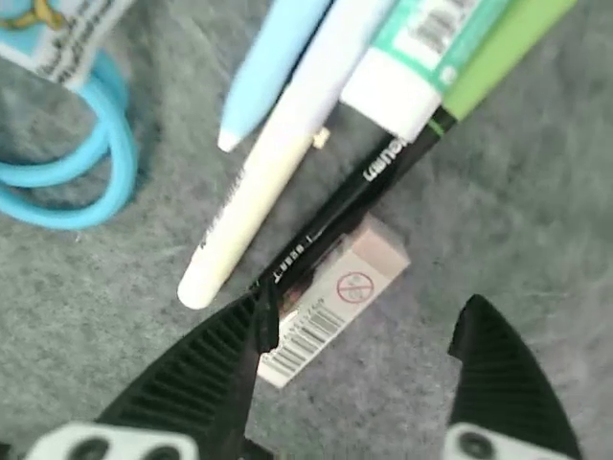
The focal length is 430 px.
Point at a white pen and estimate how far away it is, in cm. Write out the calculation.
Location: (274, 163)
Edge pixels: (258, 135), (301, 160)
Apparent size = √((301 - 258)² + (160 - 135)²) = 50 px
Physical size ≈ 1.2 cm
Depth = focal length × physical size / apparent size = 430 × 1.2 / 50 = 10.3 cm
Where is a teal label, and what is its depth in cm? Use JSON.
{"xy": [431, 57], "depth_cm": 8.7}
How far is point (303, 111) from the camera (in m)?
0.10
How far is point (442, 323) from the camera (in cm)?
13.9
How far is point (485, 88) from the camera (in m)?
0.10
